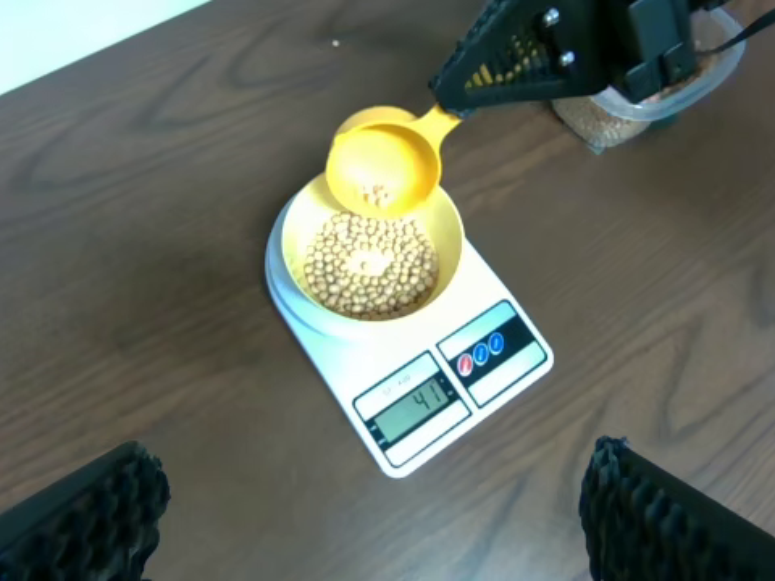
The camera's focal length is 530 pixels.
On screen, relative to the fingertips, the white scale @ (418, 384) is higher.
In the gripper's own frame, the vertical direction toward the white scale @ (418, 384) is down.
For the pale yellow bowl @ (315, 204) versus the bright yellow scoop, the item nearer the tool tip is the bright yellow scoop.
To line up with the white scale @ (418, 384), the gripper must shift right.
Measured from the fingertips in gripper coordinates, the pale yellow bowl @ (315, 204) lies 45 millimetres to the left, 35 millimetres down and 288 millimetres forward.
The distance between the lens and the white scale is 374 millimetres.
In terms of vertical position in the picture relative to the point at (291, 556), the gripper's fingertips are further up.
